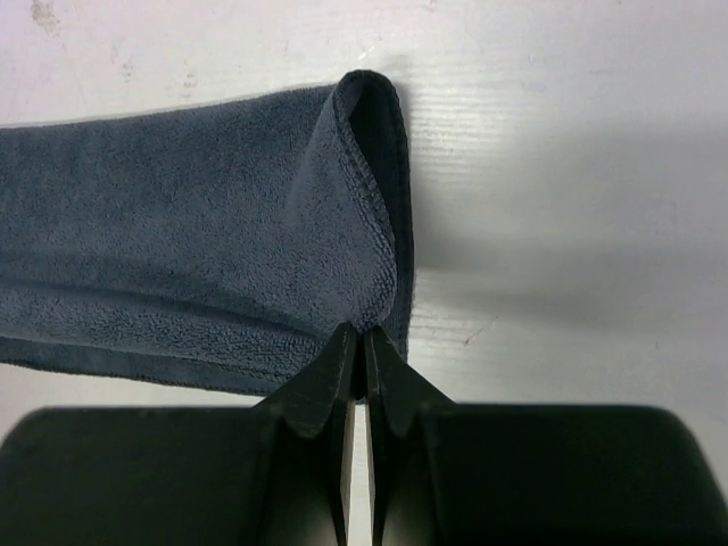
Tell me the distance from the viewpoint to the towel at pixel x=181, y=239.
roughly 18.5cm
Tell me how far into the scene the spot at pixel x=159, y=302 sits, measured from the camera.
roughly 19.4cm
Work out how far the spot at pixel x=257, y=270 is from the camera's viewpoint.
roughly 17.4cm
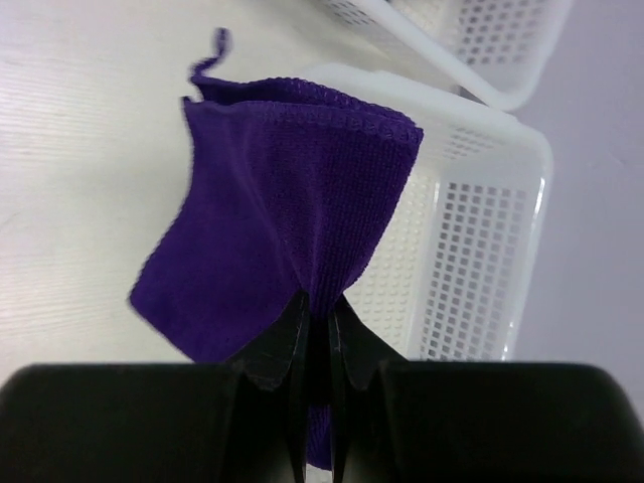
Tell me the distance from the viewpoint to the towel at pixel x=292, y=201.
roughly 13.8cm
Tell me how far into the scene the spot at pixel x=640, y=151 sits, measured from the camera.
roughly 31.0cm
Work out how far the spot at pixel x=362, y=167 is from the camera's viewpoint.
roughly 12.3cm
